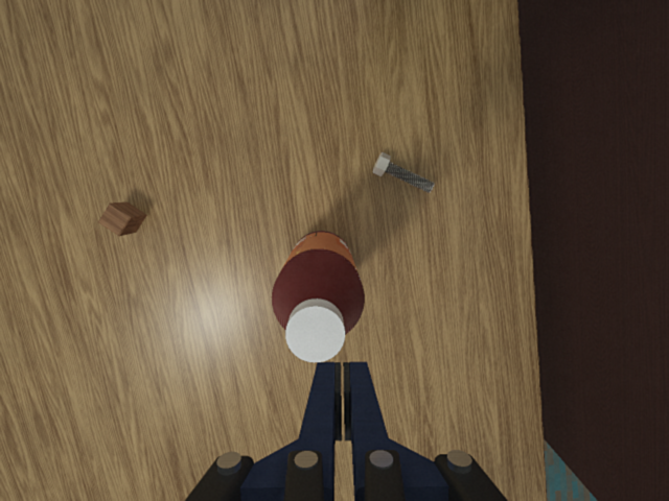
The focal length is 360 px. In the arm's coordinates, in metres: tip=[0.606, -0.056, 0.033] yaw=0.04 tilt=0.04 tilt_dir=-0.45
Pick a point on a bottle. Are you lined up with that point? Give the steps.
Bottle: pixel (321, 282)
Spot straight below the gripper: (337, 318)
Gap right in the image ≈ -0.009 m
Gap up in the image ≈ 0.010 m
Image right, in the arm's axes = (cos(yaw), sin(yaw)) = (cos(0.04), sin(0.04)) = (0.999, 0.040)
Image up, in the arm's axes = (-sin(yaw), cos(yaw)) = (-0.040, 0.999)
Move = gap right * image right + gap up * image up = -0.009 * (0.999, 0.040) + 0.010 * (-0.040, 0.999) = (-0.009, 0.010) m
Goal = tip + move = (0.606, -0.056) + (-0.009, 0.010) = (0.597, -0.046) m
Distance to move = sqrt((-0.009)^2 + 0.010^2) = 0.013 m
Lined up (within 0.02 m)? 0.013 < 0.02, so yes
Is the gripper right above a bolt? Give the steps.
Bolt: pixel (400, 173)
Spot straight below the gripper: (337, 318)
Gap right in the image ≈ 0.068 m
Gap up in the image ≈ 0.078 m
Image right, in the arm's axes = (cos(yaw), sin(yaw)) = (cos(0.04), sin(0.04)) = (0.999, 0.040)
Image up, in the arm's axes = (-sin(yaw), cos(yaw)) = (-0.040, 0.999)
Move = gap right * image right + gap up * image up = 0.068 * (0.999, 0.040) + 0.078 * (-0.040, 0.999) = (0.065, 0.081) m
Goal = tip + move = (0.606, -0.056) + (0.065, 0.081) = (0.671, 0.025) m
Distance to move = sqrt(0.065^2 + 0.081^2) = 0.104 m
Lined up (within 0.02 m)? 0.104 >= 0.02, so no
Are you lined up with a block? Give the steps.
Block: pixel (122, 218)
Spot straight below the gripper: (337, 318)
Gap right in the image ≈ -0.193 m
Gap up in the image ≈ 0.042 m
Image right, in the arm's axes = (cos(yaw), sin(yaw)) = (cos(0.04), sin(0.04)) = (0.999, 0.040)
Image up, in the arm's axes = (-sin(yaw), cos(yaw)) = (-0.040, 0.999)
Move = gap right * image right + gap up * image up = -0.193 * (0.999, 0.040) + 0.042 * (-0.040, 0.999) = (-0.194, 0.034) m
Goal = tip + move = (0.606, -0.056) + (-0.194, 0.034) = (0.412, -0.022) m
Distance to move = sqrt((-0.194)^2 + 0.034^2) = 0.197 m
Lined up (within 0.02 m)? 0.197 >= 0.02, so no
